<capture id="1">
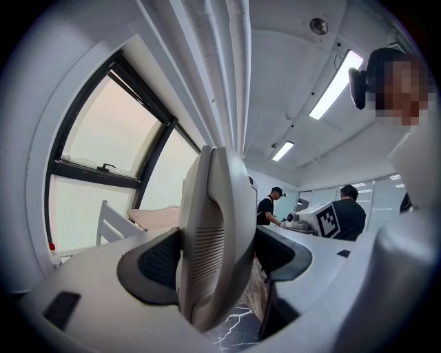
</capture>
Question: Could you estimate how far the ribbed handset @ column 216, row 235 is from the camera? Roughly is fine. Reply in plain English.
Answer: The z-distance from the camera to the ribbed handset @ column 216, row 235 is 10 cm.

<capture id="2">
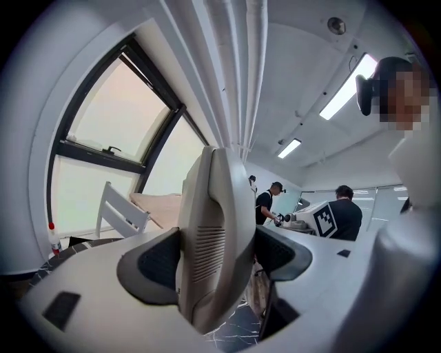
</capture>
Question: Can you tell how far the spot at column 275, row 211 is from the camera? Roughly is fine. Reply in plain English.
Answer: Measured from the camera, the spot at column 275, row 211 is 378 cm away.

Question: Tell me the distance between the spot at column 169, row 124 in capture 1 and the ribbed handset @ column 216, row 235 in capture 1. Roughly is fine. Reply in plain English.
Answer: The vector from the spot at column 169, row 124 in capture 1 to the ribbed handset @ column 216, row 235 in capture 1 has a length of 133 cm.

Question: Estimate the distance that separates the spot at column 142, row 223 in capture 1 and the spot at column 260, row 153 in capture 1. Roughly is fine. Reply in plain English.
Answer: Between the spot at column 142, row 223 in capture 1 and the spot at column 260, row 153 in capture 1, the distance is 456 cm.

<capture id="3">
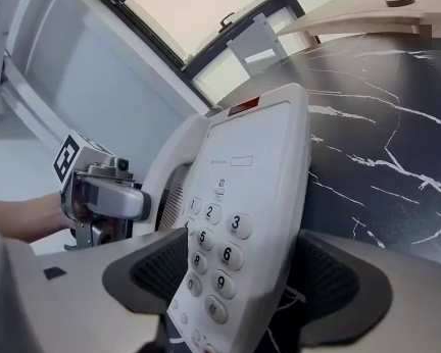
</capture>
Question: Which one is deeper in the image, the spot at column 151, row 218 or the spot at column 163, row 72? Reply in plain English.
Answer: Of the pair the spot at column 163, row 72 and the spot at column 151, row 218, the one farther out is the spot at column 163, row 72.

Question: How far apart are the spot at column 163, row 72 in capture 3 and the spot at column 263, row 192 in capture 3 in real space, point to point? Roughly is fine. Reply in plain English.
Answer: The 3D distance between the spot at column 163, row 72 in capture 3 and the spot at column 263, row 192 in capture 3 comes to 97 cm.

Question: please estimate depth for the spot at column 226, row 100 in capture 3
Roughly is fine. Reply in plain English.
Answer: The spot at column 226, row 100 in capture 3 is at a depth of 47 cm.

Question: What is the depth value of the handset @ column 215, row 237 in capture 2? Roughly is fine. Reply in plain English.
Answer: The distance between the lens and the handset @ column 215, row 237 in capture 2 is 10 cm.

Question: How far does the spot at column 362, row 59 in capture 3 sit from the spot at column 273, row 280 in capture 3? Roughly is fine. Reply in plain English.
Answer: The spot at column 273, row 280 in capture 3 and the spot at column 362, row 59 in capture 3 sit about 29 cm from each other.

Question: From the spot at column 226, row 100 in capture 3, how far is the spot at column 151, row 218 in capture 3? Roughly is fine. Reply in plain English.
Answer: The distance separating the spot at column 226, row 100 in capture 3 and the spot at column 151, row 218 in capture 3 is roughly 44 cm.

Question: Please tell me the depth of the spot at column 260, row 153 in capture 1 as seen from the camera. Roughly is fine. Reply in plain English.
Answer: Measured from the camera, the spot at column 260, row 153 in capture 1 is 429 cm away.

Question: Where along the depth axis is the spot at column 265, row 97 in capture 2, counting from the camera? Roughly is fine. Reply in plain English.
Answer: Seen from the camera, the spot at column 265, row 97 in capture 2 lies at a depth of 193 cm.

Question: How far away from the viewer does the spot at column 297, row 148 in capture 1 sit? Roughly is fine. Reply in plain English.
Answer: Relative to the camera, the spot at column 297, row 148 in capture 1 sits at a depth of 306 cm.

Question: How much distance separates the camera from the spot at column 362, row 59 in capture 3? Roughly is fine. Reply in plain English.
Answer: The spot at column 362, row 59 in capture 3 has a depth from the camera of 13 cm.

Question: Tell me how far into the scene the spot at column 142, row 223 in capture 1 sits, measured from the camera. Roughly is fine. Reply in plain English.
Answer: The depth of the spot at column 142, row 223 in capture 1 is 64 cm.

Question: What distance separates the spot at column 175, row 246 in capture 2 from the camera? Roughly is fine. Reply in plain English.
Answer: Judging by eye, the spot at column 175, row 246 in capture 2 is 9 cm from the camera.

